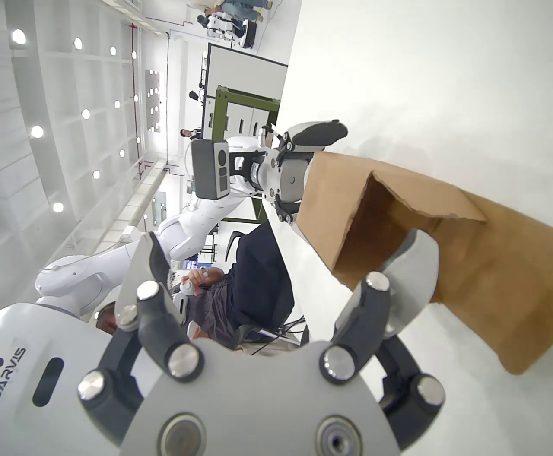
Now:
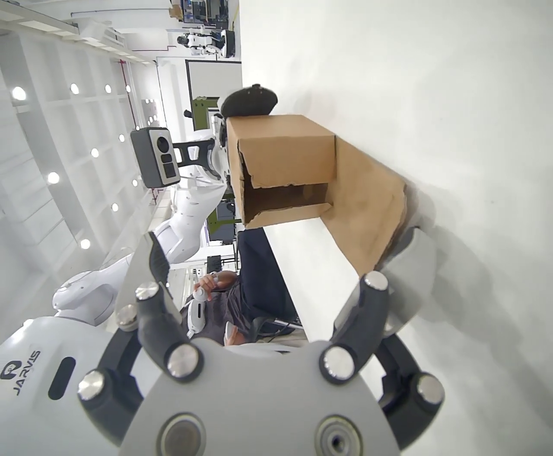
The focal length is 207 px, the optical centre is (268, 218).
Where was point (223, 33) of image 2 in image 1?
[245, 22]
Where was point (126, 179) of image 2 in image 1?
[114, 148]
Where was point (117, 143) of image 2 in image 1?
[112, 108]
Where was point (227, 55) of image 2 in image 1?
[244, 45]
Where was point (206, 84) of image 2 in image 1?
[225, 73]
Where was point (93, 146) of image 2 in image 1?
[85, 106]
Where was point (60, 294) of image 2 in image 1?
[46, 277]
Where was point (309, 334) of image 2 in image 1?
hidden
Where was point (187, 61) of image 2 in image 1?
[210, 45]
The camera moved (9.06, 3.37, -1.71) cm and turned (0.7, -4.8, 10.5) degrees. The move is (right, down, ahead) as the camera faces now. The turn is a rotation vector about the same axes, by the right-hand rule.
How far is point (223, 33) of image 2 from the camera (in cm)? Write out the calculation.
Same point in image 1: (245, 22)
Lens distortion: too large to triangulate
Estimated depth ≈ 370.2 cm
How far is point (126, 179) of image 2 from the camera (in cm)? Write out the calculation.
Same point in image 1: (114, 148)
Lens distortion: small
Corrected for the turn = (114, 148) rotated by (-0.7, 4.8, -10.5) degrees = (131, 181)
Disparity in x = 131 - 126 = 5 px, too small to triangulate
Estimated depth ≈ 607.2 cm
